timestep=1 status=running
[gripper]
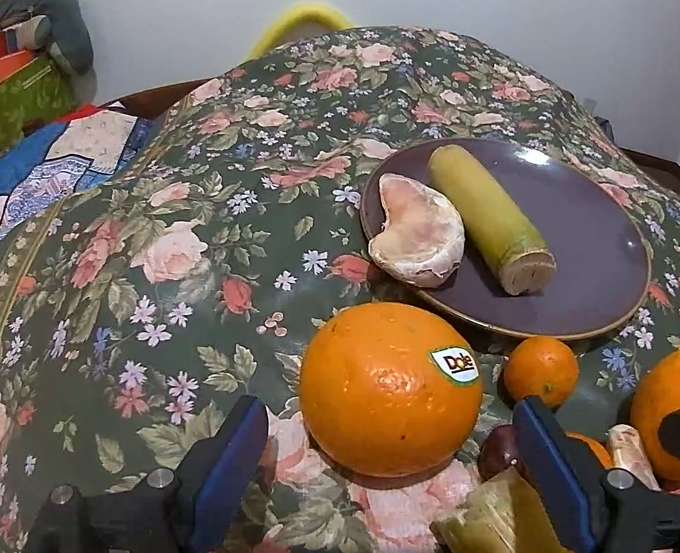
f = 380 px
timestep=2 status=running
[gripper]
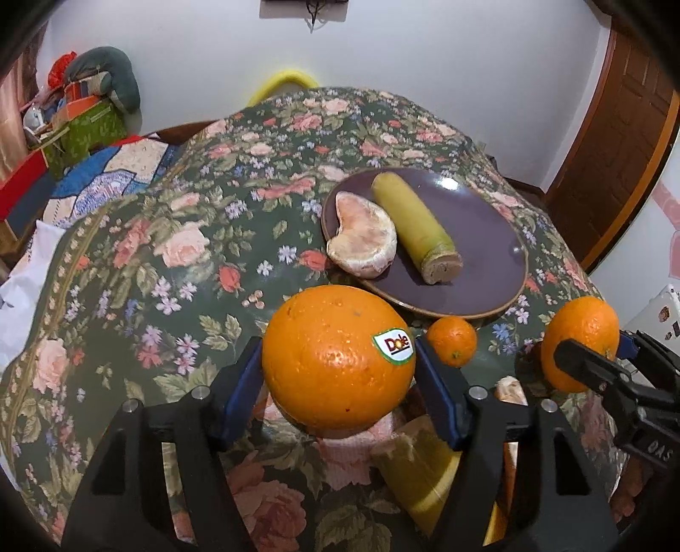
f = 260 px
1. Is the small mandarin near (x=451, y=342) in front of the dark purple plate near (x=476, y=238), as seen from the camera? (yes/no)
Yes
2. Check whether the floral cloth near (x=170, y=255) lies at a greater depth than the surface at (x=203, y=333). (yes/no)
Yes
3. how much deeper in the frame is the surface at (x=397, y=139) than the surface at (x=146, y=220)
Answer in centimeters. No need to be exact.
25
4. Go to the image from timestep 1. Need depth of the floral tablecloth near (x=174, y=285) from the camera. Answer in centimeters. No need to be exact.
18
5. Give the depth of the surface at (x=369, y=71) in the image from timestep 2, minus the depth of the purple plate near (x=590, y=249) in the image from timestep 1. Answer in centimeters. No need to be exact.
85
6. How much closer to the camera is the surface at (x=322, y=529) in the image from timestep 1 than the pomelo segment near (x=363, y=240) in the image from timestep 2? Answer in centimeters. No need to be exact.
7
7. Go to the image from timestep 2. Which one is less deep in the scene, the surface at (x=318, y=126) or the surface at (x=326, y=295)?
surface at (x=326, y=295)
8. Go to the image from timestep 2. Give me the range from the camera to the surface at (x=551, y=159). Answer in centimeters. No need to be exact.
152
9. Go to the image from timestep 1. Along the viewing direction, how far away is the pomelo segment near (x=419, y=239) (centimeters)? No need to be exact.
19
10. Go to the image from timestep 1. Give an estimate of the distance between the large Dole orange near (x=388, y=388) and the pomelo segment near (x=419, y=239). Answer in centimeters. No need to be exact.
10
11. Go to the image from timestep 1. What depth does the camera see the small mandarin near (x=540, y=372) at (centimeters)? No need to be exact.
14
